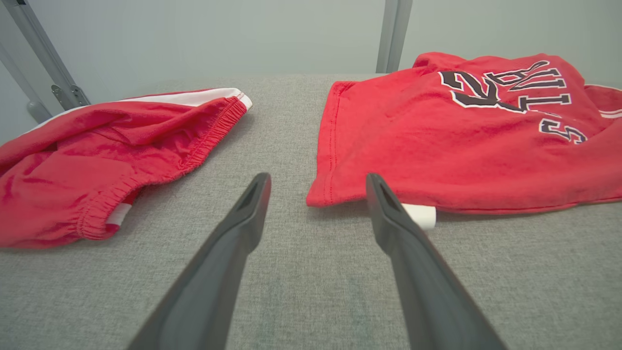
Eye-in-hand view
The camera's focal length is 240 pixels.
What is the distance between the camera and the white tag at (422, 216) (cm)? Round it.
16 cm.
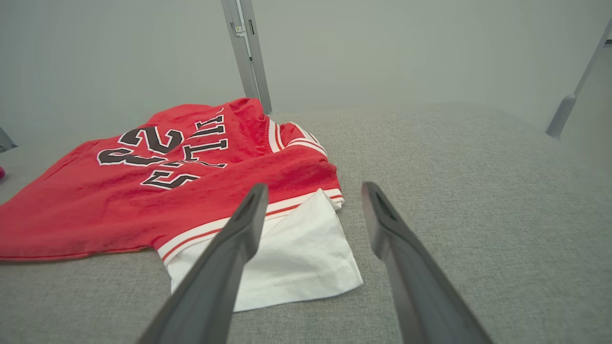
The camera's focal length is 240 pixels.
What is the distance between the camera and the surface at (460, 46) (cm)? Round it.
63 cm.
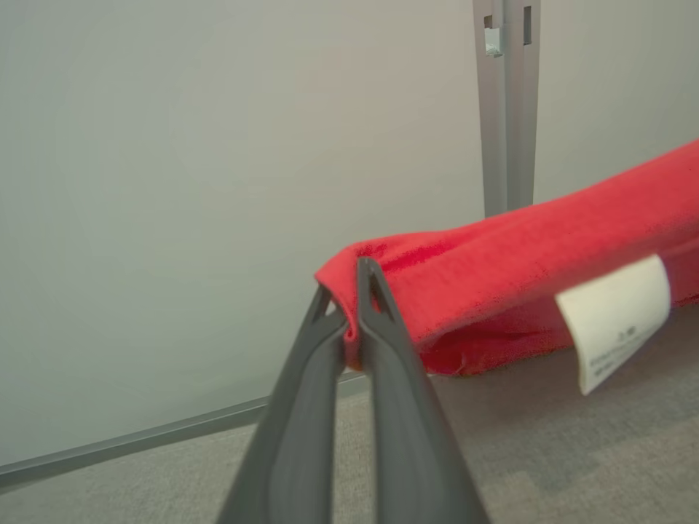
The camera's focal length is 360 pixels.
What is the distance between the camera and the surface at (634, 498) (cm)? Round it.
13 cm.
